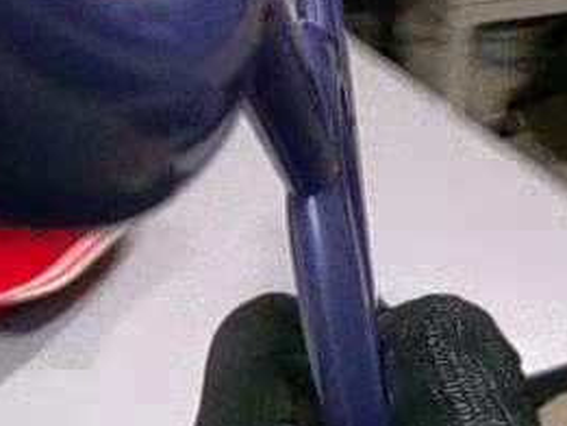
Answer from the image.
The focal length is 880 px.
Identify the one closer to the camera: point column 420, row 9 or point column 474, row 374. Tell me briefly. It's point column 474, row 374.
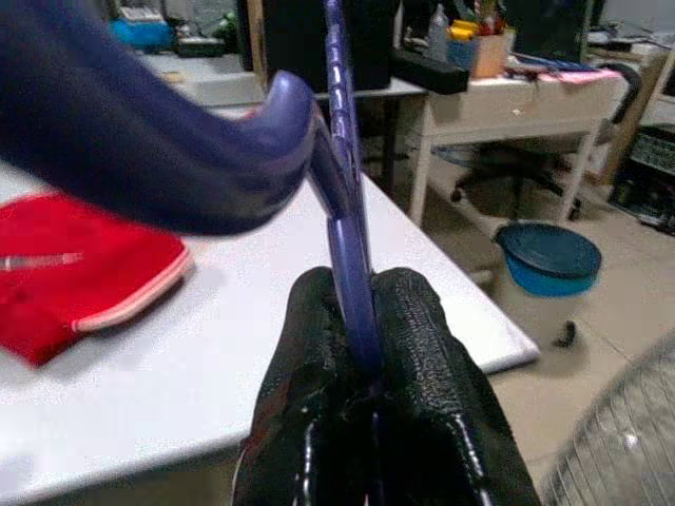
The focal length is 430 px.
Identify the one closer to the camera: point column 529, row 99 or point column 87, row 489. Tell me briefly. It's point column 87, row 489.
